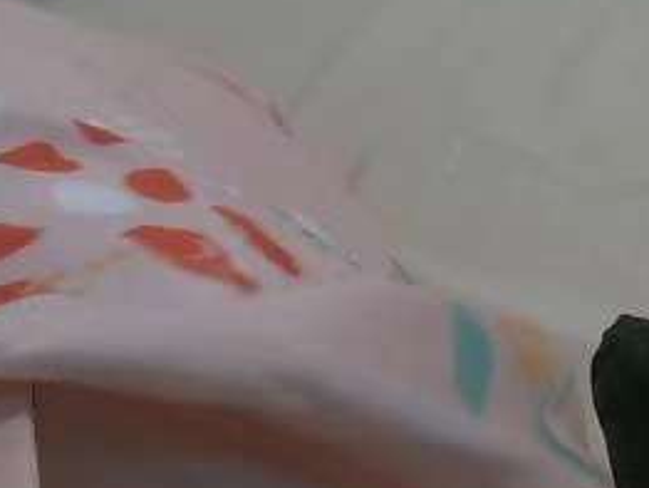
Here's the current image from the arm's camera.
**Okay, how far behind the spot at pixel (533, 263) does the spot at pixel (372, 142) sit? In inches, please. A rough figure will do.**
4 in

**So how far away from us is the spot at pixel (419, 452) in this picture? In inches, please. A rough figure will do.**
7 in

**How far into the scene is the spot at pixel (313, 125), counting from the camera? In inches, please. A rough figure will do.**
28 in

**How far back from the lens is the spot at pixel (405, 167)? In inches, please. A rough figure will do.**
26 in

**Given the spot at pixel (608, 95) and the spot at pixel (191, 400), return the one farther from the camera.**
the spot at pixel (608, 95)

